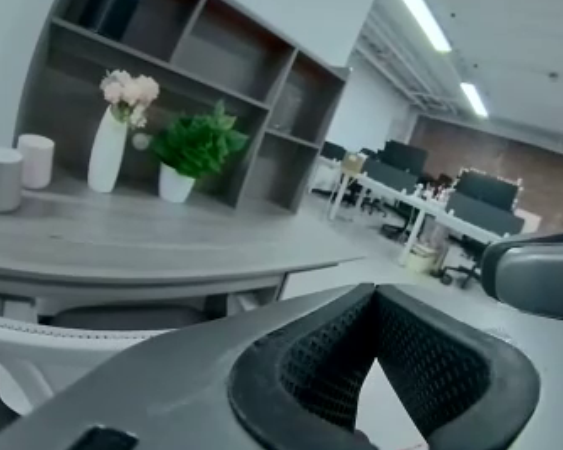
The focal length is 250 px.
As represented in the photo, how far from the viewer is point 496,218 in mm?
1836

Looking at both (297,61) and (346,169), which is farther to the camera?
(346,169)

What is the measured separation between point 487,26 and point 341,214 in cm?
327.4

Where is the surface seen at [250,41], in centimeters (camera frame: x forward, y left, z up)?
(70.0, 13.6, 56.8)

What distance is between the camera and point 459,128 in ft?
14.13

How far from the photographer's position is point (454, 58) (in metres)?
2.36

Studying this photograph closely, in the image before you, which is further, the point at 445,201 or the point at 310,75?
the point at 445,201

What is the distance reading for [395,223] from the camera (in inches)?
167.63

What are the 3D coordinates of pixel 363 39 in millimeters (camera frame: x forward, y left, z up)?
(3199, -1144, 2940)

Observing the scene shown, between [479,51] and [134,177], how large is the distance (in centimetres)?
369.3

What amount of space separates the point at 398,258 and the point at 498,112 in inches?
143.90

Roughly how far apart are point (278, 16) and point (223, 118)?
0.43 m

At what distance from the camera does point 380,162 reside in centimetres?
293.4

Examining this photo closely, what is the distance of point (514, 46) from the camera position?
1533 millimetres

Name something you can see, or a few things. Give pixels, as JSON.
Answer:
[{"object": "desk", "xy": [127, 246]}]

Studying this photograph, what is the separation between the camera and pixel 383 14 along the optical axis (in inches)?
87.23

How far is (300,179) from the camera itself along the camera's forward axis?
98.5cm

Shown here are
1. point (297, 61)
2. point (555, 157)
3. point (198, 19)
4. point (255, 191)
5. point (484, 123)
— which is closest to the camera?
point (198, 19)
